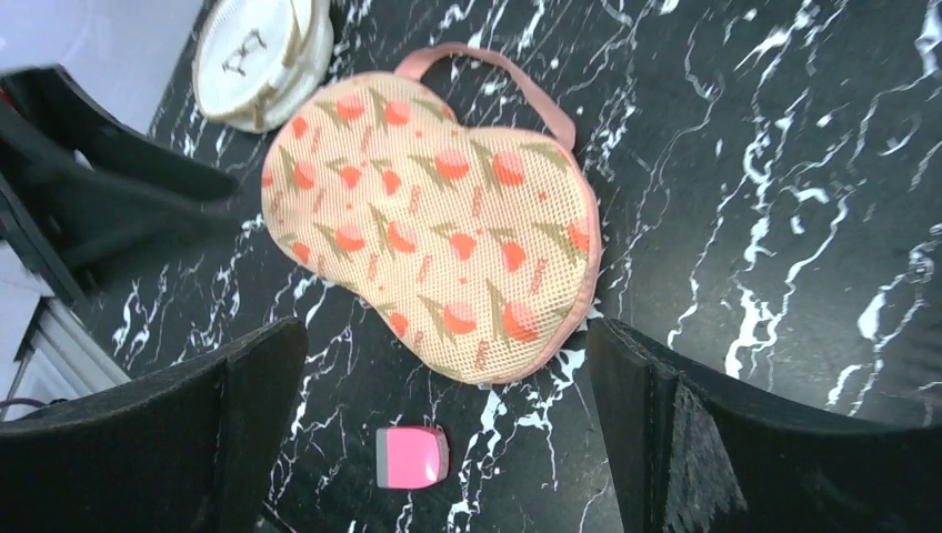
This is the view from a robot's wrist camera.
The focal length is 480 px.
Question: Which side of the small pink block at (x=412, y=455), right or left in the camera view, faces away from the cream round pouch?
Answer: Right

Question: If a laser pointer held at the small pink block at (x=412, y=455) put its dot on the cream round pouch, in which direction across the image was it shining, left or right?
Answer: Left

